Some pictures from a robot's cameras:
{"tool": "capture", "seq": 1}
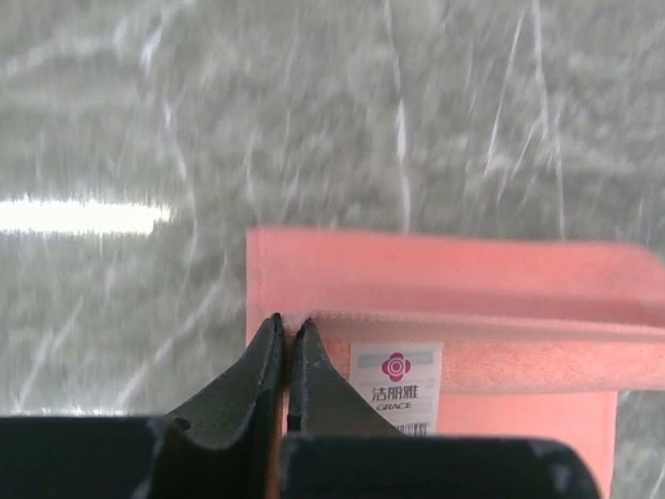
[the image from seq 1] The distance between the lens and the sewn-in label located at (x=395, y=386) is 0.17 m.
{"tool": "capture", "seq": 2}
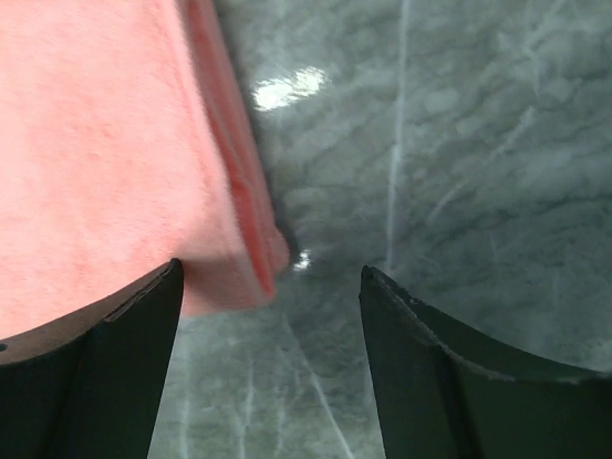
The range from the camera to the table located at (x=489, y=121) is 0.13 m.
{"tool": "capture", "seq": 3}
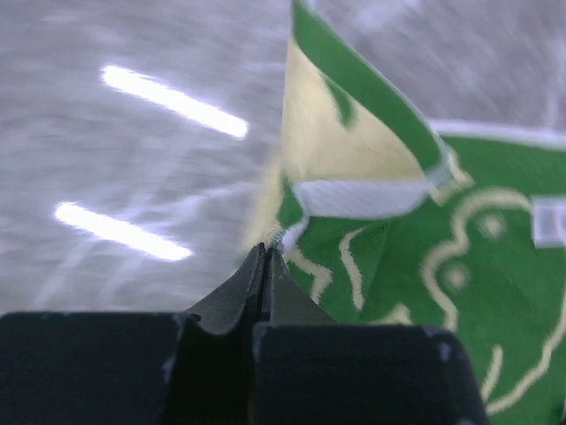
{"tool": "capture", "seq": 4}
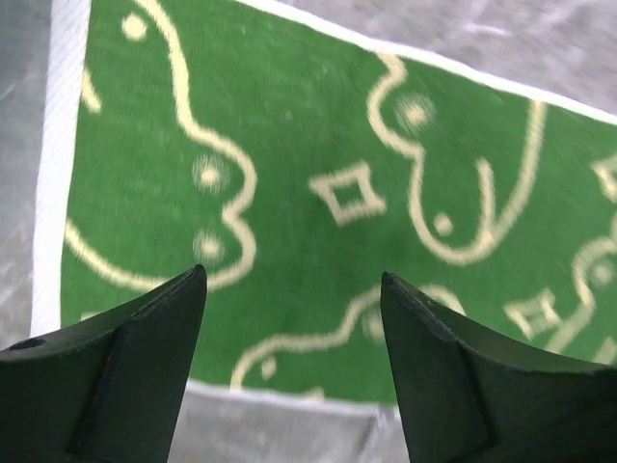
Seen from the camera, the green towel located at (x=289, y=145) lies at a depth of 0.22 m.
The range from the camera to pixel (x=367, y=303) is 0.25 m.
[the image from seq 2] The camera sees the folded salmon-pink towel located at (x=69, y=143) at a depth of 0.15 m.
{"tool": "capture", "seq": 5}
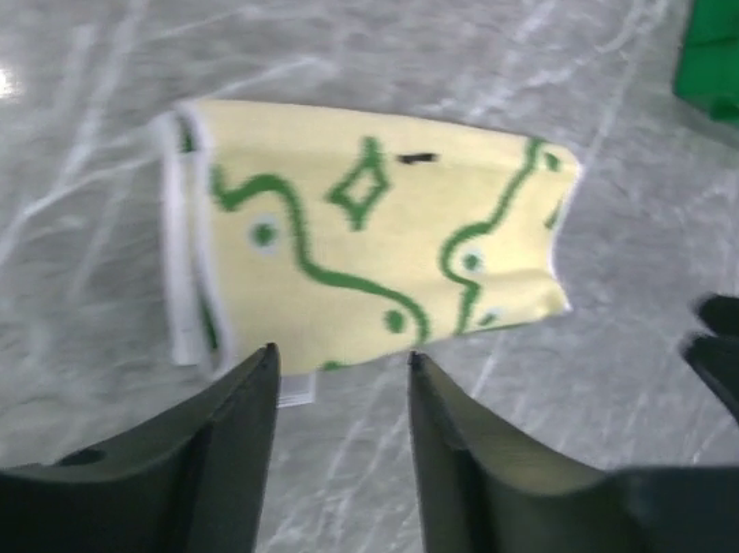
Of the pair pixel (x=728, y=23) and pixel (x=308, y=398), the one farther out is pixel (x=728, y=23).
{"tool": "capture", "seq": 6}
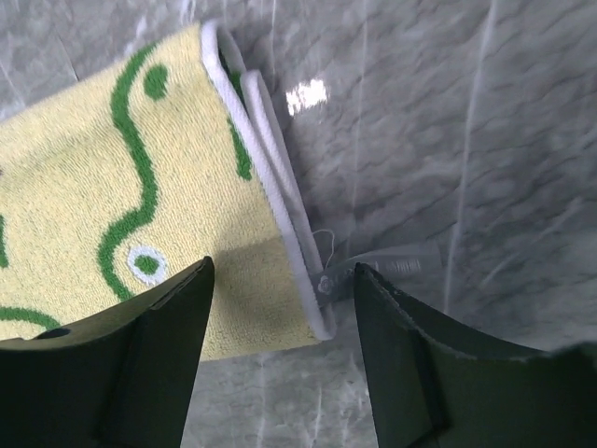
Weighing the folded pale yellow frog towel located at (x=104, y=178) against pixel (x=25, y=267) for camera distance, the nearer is the folded pale yellow frog towel located at (x=104, y=178).
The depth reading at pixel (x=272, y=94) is 0.14 m.
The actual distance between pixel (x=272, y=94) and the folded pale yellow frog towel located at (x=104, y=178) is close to 0.08 m.
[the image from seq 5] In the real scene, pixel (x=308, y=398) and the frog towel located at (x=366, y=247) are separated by 0.09 m, point to point.
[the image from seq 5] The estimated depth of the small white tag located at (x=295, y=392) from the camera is 0.29 m.
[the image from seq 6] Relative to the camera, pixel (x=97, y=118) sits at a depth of 0.14 m.
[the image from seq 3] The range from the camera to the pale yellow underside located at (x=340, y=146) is 0.23 m.
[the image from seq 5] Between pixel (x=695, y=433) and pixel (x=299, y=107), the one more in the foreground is pixel (x=299, y=107).
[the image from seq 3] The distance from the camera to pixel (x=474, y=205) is 0.24 m.
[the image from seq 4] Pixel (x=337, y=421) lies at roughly 0.28 m from the camera.
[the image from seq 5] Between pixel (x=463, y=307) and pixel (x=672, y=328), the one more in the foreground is pixel (x=463, y=307).
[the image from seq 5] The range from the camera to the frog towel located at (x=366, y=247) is 0.28 m.
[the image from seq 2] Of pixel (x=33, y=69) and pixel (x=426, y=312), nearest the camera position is pixel (x=426, y=312).
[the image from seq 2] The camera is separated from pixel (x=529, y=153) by 0.13 m.
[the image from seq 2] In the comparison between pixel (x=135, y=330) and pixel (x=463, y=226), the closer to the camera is pixel (x=135, y=330).
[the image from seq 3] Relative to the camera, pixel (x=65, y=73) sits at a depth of 0.21 m.
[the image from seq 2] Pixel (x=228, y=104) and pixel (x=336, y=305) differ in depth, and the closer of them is pixel (x=228, y=104).
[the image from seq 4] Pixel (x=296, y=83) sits 0.21 m from the camera.
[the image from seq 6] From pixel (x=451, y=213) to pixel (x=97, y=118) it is 0.14 m.
